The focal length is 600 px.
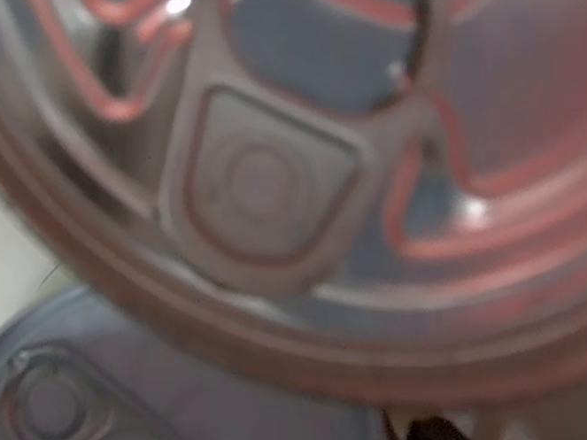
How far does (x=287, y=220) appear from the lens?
50 millimetres

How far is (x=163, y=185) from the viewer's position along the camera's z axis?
47 millimetres

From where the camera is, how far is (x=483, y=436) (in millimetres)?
115

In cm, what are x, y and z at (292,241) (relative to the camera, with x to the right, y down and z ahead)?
(-0.1, 0.1, 5.1)

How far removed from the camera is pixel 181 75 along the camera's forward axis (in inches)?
1.82

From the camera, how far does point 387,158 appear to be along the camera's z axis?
0.052 m

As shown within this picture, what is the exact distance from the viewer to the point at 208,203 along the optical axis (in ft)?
0.157

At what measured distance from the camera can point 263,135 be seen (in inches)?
1.91

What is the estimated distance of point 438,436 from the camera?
10.0cm

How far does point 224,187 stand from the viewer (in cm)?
4.8
